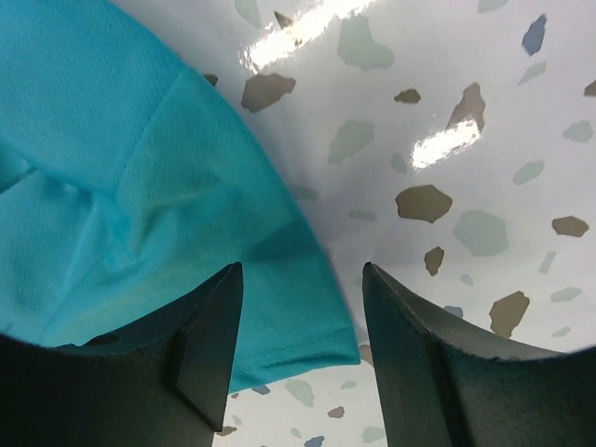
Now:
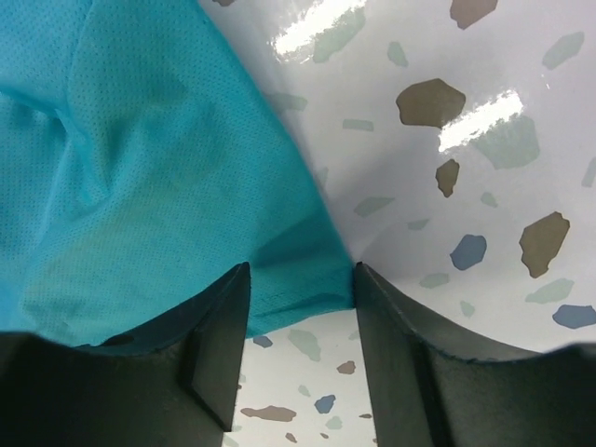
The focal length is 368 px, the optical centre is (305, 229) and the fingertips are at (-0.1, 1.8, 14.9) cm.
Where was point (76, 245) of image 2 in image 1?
[101, 306]
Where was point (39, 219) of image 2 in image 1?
[61, 279]
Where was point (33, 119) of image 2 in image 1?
[63, 190]
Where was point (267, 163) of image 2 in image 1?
[283, 240]
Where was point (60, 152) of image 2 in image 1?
[84, 217]
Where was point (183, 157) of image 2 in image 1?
[210, 235]
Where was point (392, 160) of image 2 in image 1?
[389, 244]
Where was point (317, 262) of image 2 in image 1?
[320, 324]
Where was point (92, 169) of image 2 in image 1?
[124, 242]
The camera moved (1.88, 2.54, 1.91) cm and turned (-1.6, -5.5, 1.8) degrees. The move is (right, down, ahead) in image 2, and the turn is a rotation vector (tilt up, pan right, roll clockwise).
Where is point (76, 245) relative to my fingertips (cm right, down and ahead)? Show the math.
In image 1: (101, 306)
Lens distortion: small
Without the rotation = (101, 306) rotated by (1.6, 5.5, -1.8) degrees = (148, 298)
Shift in x = 148 - 76 = 72 px
Pixels from centre = 148 - 305 = -157 px
Depth = (focal length · move right - pixels from centre · move ahead) / shift = (368 · 1.88 - (-157) · 1.91) / 72 = (691.84 - (-299.87)) / 72 = 991.71 / 72 = 13.8 cm
Right of the camera = (x - centre x) · depth / focal length = (76 - 305) · 13.8 / 368 = -8.6 cm
Down from the camera = (y - centre y) · depth / focal length = (245 - 229) · 13.8 / 368 = 0.6 cm
From the fingertips = (right, down, depth) - fingertips = (-8.6, 0.6, 13.8) - (-0.1, 1.8, 14.9) = (-8.5, -1.2, -1.1) cm
Between the fingers? no
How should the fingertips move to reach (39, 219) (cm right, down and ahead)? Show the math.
In image 1: (61, 279)
Lens distortion: small
Without the rotation = (61, 279) rotated by (1.6, 5.5, -1.8) degrees = (111, 273)
Shift in x = 111 - 39 = 72 px
Pixels from centre = 111 - 305 = -194 px
Depth = (focal length · move right - pixels from centre · move ahead) / shift = (368 · 1.88 - (-194) · 1.91) / 72 = (691.84 - (-370.54)) / 72 = 1062.38 / 72 = 14.8 cm
Right of the camera ≈ -10.9 cm
Down from the camera ≈ -0.4 cm
From the fingertips = (right, down, depth) - fingertips = (-10.9, -0.4, 14.8) - (-0.1, 1.8, 14.9) = (-10.8, -2.2, -0.1) cm
Between the fingers? no
